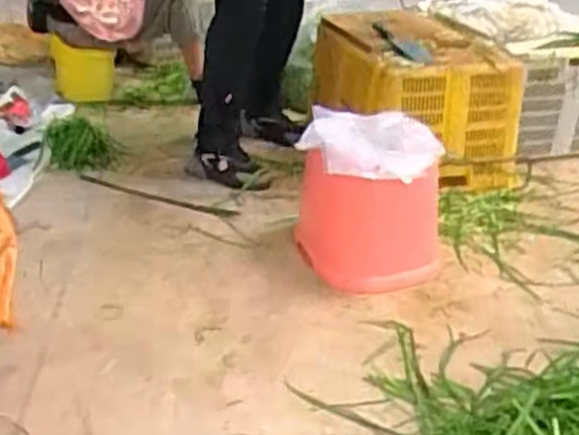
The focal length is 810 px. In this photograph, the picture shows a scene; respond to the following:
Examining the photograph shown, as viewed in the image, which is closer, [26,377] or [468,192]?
[26,377]

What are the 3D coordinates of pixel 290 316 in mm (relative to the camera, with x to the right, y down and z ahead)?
(-1, 198, 1620)

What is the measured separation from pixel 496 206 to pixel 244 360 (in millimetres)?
840

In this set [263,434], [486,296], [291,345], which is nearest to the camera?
[263,434]

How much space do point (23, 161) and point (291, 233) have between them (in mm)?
799

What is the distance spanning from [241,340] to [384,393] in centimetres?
30.4

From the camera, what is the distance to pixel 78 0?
99.44 inches

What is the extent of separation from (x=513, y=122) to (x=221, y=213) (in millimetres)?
760

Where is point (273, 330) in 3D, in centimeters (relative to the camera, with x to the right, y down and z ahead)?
(-3.2, 22.0, 157.0)

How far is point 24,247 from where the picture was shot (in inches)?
71.69

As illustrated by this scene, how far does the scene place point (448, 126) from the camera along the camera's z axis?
204.0 cm

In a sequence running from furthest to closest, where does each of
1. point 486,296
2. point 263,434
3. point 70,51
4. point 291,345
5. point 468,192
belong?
point 70,51 > point 468,192 > point 486,296 > point 291,345 > point 263,434

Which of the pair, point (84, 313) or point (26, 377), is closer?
point (26, 377)

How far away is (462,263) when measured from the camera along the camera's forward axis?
6.027 feet

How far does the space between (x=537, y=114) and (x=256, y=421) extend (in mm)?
1299

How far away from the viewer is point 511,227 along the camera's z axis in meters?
1.982

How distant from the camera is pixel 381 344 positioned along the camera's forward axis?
59.36 inches

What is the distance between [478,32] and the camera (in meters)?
2.235

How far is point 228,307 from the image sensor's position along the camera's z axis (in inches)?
62.75

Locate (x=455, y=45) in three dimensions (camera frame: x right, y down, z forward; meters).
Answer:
(0.408, -0.424, 2.029)

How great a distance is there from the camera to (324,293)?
170.4 centimetres

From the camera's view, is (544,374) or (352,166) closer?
(544,374)

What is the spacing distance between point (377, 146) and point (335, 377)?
51.6 centimetres
